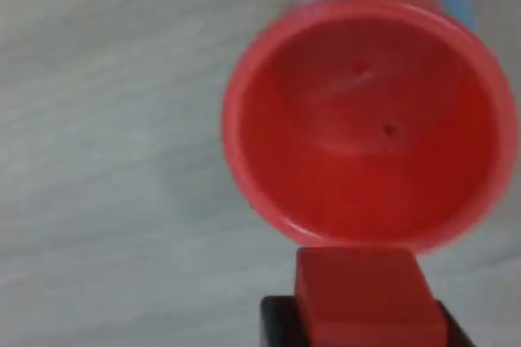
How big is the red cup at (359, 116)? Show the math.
Actual size ≈ 9.6 cm
Edge pixels: (269, 26), (469, 226)
Size in pixels = sqrt((469 - 269)^2 + (226 - 26)^2) = 283 px
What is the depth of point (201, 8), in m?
0.31
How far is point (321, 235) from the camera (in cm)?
25.3
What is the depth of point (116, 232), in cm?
36.2
